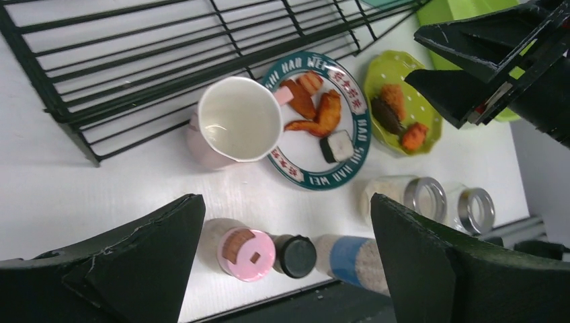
Locate the pink-capped jar relative to the gripper fingertips. Express the answer as x, y, z in mm on the camera axes x right, y down, z forward.
=> -41, 54, 108
Please provide the x, y, z coordinates, in mm, of the pink mug in a frame centered at the closed fingertips of the gripper and aligned with the camera (x right, y down, z forward).
=> -60, -65, 194
